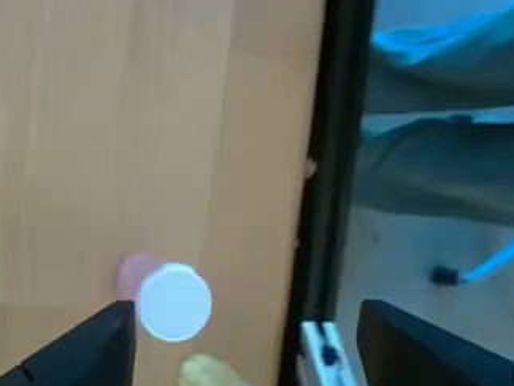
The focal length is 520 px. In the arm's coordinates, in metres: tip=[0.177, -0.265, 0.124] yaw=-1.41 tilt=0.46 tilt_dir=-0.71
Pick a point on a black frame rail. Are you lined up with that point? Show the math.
Black frame rail: pixel (327, 185)
Where the gripper would land: (146, 278)
Offset right in the image: about 0.112 m
Offset up in the image: about 0.037 m
Image right, in the arm's axes = (cos(yaw), sin(yaw)) = (cos(-1.41), sin(-1.41)) = (0.160, -0.987)
Image up, in the arm's axes = (-sin(yaw), cos(yaw)) = (0.987, 0.160)
Move = offset right * image right + offset up * image up = 0.112 * (0.160, -0.987) + 0.037 * (0.987, 0.160) = (0.054, -0.105) m
New position = tip + move = (0.177, -0.265) + (0.054, -0.105) = (0.231, -0.370) m
Length of the move = sqrt(0.054^2 + (-0.105)^2) = 0.118 m
Lined up (within 0.02 m)? 0.118 >= 0.02, so no
